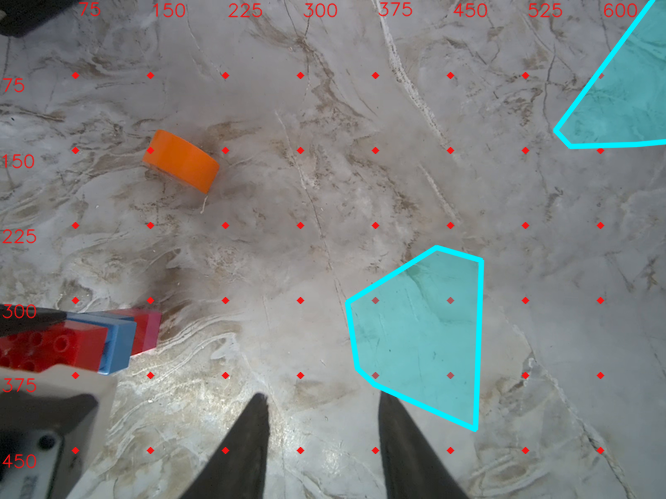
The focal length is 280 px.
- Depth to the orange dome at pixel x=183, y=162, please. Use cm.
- The depth is 25.7 cm.
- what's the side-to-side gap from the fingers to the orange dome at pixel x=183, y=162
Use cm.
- Approximately 13.3 cm left.
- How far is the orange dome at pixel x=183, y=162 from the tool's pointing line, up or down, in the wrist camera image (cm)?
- 3.8 cm up relative to the gripper axis.
